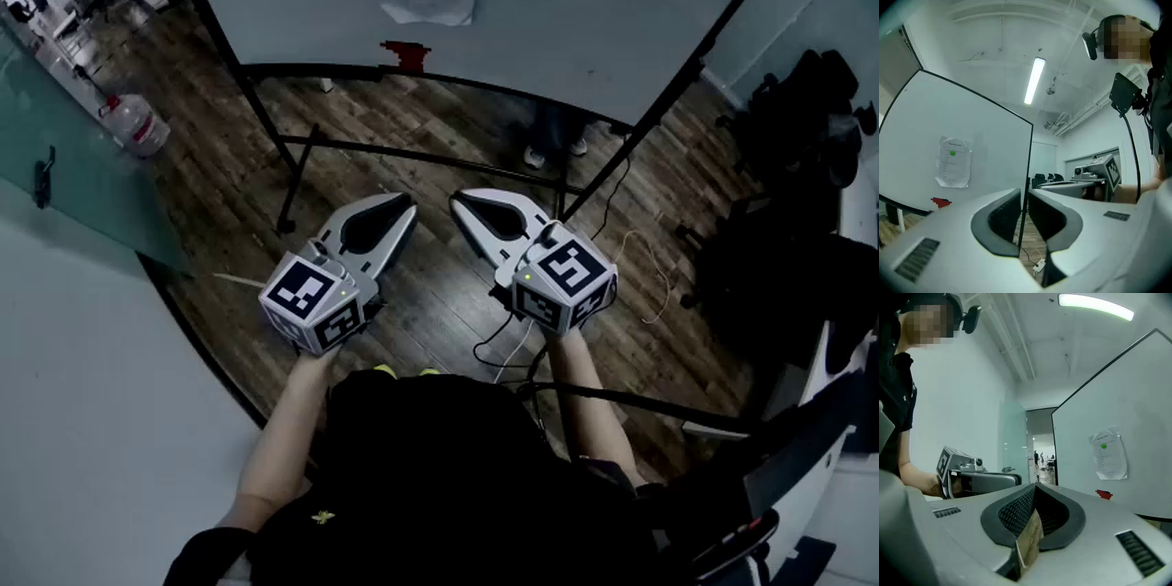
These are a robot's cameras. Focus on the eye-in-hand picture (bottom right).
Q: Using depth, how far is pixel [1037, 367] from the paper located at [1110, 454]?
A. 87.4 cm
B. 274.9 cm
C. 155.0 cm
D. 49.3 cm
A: B.
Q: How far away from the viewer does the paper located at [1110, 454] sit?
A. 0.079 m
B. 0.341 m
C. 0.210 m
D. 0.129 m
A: B.
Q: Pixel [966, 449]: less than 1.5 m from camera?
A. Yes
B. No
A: A.
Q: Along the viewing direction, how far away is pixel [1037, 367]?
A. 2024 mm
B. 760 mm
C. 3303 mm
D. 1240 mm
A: A.
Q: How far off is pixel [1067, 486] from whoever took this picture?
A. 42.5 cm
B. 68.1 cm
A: B.
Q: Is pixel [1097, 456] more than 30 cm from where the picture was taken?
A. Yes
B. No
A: A.
